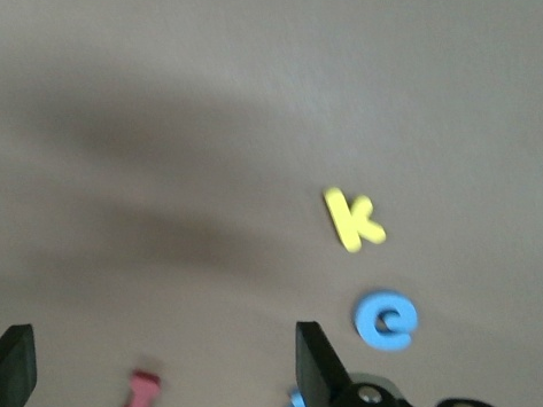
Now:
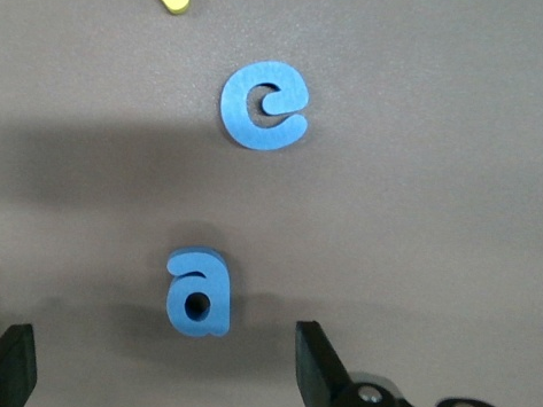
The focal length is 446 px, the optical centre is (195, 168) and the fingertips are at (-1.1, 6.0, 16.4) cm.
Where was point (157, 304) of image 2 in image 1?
out of view
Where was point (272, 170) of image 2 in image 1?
[377, 359]
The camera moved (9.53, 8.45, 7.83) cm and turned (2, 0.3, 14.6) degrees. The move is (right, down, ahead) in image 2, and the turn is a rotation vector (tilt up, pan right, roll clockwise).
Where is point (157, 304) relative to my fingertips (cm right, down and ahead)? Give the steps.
In image 1: out of view, so can't triangulate
Depth ≈ 17.2 cm
Right of the camera = (x - centre x) × depth / focal length = (157 - 195) × 17.2 / 446 = -1.5 cm
Down from the camera = (y - centre y) × depth / focal length = (304 - 168) × 17.2 / 446 = 5.2 cm
From the fingertips = (right, down, depth) - fingertips = (-1.5, 5.2, 17.2) - (-1.1, 6.0, 16.4) = (-0.4, -0.8, 0.8) cm
Is that point where the fingertips would close? maybe
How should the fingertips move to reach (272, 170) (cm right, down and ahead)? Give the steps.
In image 1: (377, 359)
Lens distortion: small
Without the rotation = (377, 359) rotated by (-2, -0.3, -14.6) degrees = (421, 324)
Parallax in y = 324 - 170 = 154 px
Pixels from centre = 324 - 168 = 156 px
Depth = (focal length × move down - pixels from centre × move ahead) / parallax = (446 × 8.45 - 156 × 7.83) / 154 = (3768.7 - 1221.48) / 154 = 2547.22 / 154 = 16.5 cm
Right of the camera = (x - centre x) × depth / focal length = (272 - 195) × 16.5 / 446 = 2.8 cm
Down from the camera = (y - centre y) × depth / focal length = (170 - 168) × 16.5 / 446 = 0.1 cm
From the fingertips = (right, down, depth) - fingertips = (2.8, 0.1, 16.5) - (-1.1, 6.0, 16.4) = (3.9, -5.9, 0.1) cm
Is that point where the fingertips would close? no
